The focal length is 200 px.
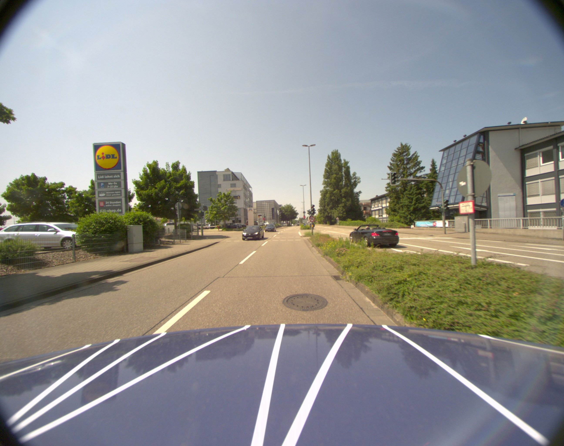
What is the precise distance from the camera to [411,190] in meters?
36.5

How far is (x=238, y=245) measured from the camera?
15.6m

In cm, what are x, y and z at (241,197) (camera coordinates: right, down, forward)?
(-1461, -968, 6911)

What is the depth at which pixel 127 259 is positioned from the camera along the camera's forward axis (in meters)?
9.27

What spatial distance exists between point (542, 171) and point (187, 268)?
126 ft

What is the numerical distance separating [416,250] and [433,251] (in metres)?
0.78

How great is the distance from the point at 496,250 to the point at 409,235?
11.6 metres

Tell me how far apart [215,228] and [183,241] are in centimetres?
3920

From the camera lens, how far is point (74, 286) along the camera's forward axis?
5.35 meters

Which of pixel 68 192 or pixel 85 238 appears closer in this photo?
pixel 85 238

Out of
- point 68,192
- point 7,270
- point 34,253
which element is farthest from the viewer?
point 68,192

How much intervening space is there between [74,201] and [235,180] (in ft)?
153

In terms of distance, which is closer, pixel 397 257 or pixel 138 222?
pixel 397 257

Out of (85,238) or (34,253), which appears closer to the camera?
(34,253)

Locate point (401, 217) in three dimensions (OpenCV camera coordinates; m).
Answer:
(24.78, -1.68, 41.34)

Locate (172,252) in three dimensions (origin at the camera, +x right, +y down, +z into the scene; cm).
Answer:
(-639, 158, 1148)

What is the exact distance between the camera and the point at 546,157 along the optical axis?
2525 centimetres

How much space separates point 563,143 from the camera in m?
21.4

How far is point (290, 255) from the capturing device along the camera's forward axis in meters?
10.1

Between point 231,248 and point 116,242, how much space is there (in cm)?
616

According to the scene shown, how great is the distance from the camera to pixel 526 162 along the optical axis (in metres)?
24.9

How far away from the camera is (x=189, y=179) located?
895 inches

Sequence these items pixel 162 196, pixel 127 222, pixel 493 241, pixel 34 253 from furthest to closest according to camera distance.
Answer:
pixel 162 196, pixel 493 241, pixel 127 222, pixel 34 253
